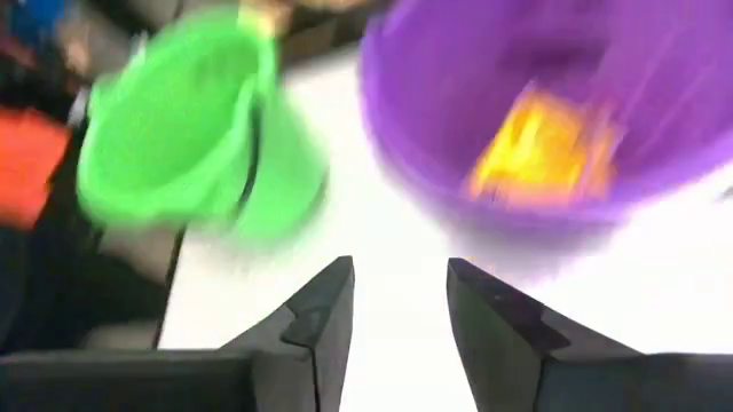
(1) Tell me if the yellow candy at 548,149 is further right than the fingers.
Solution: yes
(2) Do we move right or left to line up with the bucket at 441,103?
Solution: right
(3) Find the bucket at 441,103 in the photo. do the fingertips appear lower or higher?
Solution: lower
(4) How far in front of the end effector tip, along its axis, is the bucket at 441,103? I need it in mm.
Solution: 141
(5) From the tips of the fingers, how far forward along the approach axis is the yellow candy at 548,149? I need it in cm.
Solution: 12.8
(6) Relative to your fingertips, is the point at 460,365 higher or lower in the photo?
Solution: lower
